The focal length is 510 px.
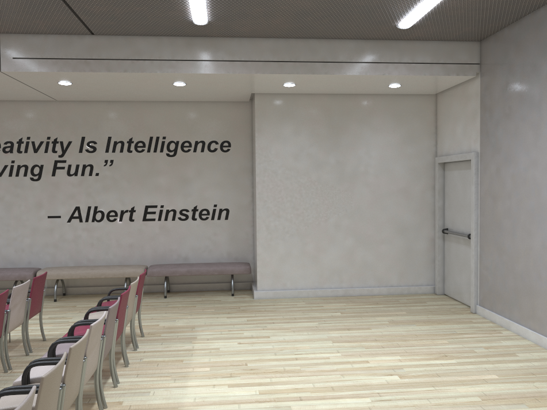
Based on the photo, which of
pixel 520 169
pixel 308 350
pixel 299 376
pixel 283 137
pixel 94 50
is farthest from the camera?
pixel 283 137

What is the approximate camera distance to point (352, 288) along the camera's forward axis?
8.92 m

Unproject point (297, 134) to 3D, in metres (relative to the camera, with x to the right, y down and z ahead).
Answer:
(0.41, -1.20, 8.75)

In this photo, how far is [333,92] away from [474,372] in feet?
16.7

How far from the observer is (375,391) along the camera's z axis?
188 inches

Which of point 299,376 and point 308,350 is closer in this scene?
point 299,376

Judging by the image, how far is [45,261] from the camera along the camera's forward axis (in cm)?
925

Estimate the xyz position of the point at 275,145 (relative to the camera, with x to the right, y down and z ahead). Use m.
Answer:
(0.04, -1.01, 8.72)

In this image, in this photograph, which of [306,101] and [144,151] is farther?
[144,151]

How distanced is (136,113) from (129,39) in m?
2.50

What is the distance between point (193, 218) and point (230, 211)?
693mm

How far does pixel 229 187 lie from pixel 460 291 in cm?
441

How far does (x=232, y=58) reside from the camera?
23.2 feet

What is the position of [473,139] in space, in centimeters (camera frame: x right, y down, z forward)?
(300, -99, 767)

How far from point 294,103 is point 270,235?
2.29 m

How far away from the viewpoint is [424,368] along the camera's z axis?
212 inches

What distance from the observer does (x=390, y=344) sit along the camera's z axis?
244 inches

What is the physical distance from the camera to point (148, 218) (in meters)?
9.40

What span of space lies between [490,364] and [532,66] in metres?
3.55

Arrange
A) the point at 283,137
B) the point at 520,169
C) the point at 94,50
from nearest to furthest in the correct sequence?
the point at 520,169, the point at 94,50, the point at 283,137

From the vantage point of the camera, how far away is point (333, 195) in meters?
8.84

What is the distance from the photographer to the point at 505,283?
6829 mm

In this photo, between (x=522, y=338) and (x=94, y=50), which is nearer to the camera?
(x=522, y=338)
